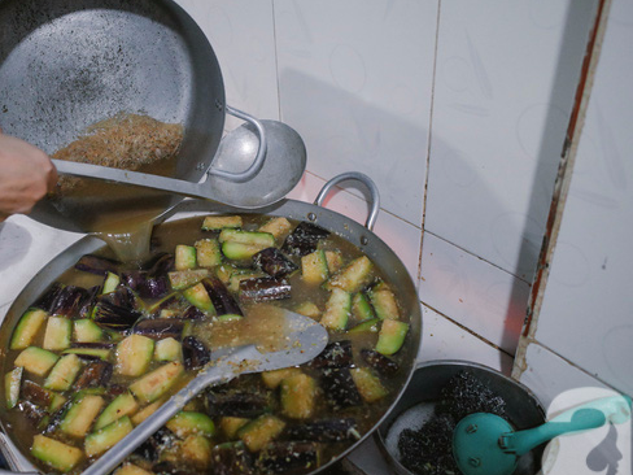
Q1. Tell me the actual length of the sliced eggplant piece located at column 324, row 431. (in cm)
A1. 8.6 centimeters

Q2. How wide is the sliced eggplant piece located at column 324, row 431 where the fingers would close on it? (in cm)
A2. 2.6 centimeters

